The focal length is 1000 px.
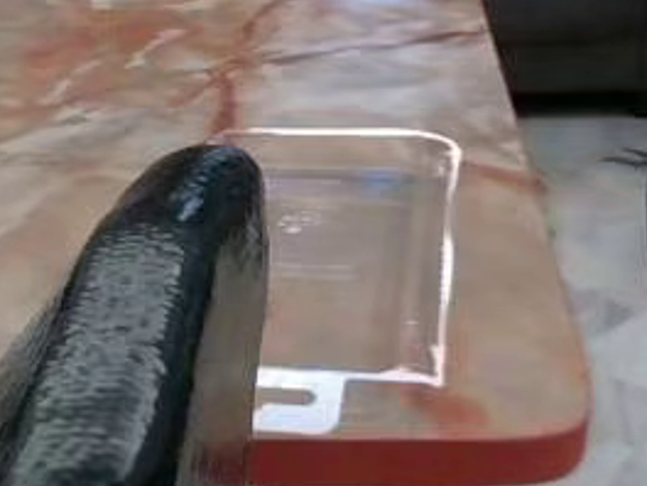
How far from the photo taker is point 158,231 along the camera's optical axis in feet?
0.242

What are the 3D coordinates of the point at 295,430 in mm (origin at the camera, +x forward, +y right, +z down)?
(280, -8, 53)

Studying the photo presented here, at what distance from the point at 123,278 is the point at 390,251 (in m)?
0.308

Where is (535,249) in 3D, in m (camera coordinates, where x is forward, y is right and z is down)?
(0.370, 0.079, 0.002)

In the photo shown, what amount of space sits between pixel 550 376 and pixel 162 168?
0.764 feet

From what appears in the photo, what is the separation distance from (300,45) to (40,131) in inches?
7.01

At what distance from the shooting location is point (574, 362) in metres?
0.307

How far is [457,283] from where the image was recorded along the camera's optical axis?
35.1 cm

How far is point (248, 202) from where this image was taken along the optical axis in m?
0.087

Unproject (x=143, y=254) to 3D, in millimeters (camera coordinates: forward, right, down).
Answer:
(71, -13, 1)

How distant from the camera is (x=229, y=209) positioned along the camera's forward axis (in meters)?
0.081

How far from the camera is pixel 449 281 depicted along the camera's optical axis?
1.153 feet

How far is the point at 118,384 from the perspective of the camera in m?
0.060

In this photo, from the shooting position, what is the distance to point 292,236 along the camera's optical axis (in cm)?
38.8

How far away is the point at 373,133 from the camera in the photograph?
472 mm
